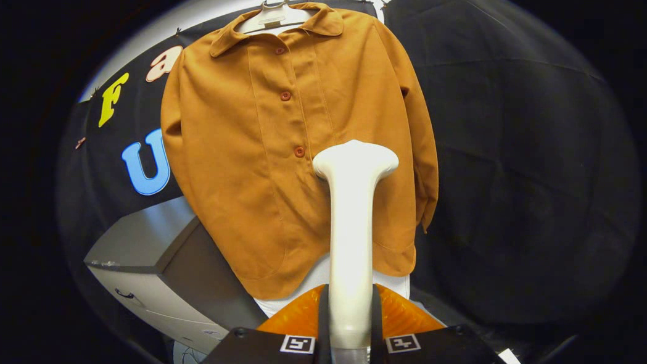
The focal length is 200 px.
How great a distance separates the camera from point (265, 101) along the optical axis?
0.862 ft

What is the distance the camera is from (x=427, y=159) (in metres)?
0.336

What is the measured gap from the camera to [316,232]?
1.020ft

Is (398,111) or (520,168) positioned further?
(520,168)

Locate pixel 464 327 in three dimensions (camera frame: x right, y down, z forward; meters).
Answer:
(0.059, 0.072, 0.048)

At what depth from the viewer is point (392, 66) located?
0.898 ft

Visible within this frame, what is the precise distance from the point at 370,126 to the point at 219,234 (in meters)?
0.307

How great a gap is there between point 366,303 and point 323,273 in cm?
25.9

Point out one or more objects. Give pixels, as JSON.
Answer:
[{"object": "pale hanger", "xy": [274, 19]}]

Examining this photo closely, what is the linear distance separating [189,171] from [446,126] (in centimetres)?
78.2

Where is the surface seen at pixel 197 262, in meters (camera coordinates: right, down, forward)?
(-0.200, 0.132, 0.243)

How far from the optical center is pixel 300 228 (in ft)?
1.015

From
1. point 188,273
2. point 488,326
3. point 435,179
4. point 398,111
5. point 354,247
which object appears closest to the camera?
point 354,247

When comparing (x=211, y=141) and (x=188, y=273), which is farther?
(x=211, y=141)

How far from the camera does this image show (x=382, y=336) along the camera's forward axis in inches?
2.42

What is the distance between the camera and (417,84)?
11.36 inches

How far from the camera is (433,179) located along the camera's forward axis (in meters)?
0.360

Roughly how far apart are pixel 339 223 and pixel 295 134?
0.182 m
